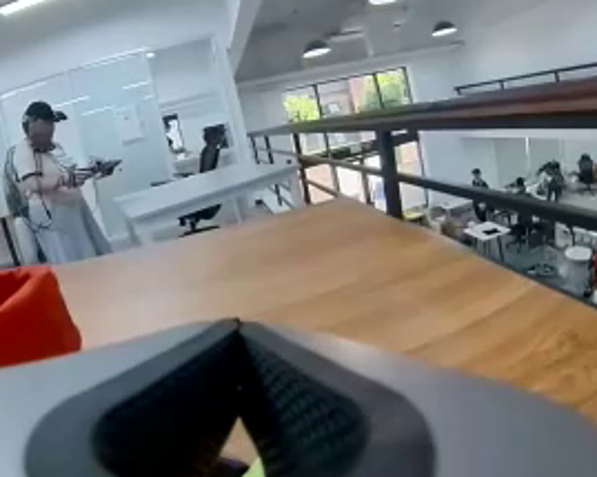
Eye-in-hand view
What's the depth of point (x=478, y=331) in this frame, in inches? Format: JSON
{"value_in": 15.1}

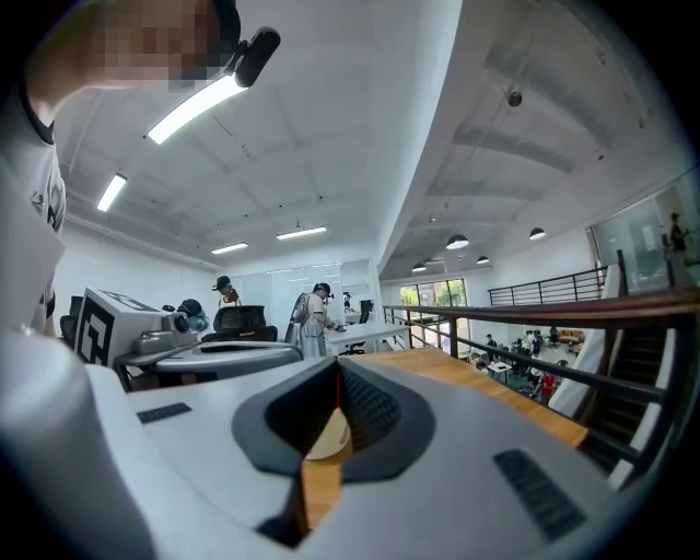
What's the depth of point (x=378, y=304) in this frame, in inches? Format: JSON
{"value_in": 166.2}

